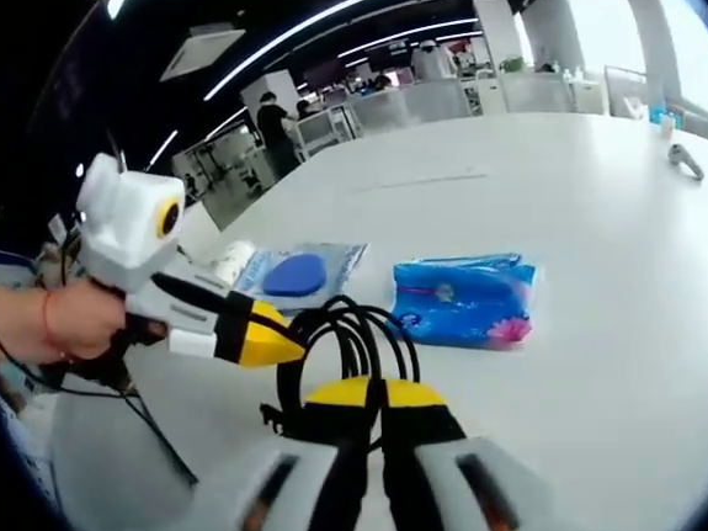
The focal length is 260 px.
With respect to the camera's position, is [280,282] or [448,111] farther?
[448,111]

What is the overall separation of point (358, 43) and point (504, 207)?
557.6 centimetres

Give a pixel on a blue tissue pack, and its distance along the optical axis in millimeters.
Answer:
(461, 298), 222 millimeters

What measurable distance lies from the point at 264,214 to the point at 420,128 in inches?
25.14

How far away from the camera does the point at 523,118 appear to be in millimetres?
619

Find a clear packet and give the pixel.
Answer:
[294,271]

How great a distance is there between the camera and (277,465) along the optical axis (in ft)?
0.162

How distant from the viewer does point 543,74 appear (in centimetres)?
83.2

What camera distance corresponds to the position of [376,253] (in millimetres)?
348

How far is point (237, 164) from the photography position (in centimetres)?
461.0

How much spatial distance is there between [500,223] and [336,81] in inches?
147.59

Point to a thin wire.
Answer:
[153, 434]

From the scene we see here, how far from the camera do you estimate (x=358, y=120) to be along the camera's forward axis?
2.233 m

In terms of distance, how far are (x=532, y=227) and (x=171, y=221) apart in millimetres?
371

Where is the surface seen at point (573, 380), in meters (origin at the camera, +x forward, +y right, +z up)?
(0.128, 0.164, -0.088)

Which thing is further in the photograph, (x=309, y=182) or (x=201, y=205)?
(x=201, y=205)

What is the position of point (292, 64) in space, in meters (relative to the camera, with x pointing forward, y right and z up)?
(4.348, -1.464, 4.441)

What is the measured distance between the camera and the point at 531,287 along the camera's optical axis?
0.181 meters

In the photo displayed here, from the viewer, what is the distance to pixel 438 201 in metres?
0.392

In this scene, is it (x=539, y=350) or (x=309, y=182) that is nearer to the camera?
(x=539, y=350)
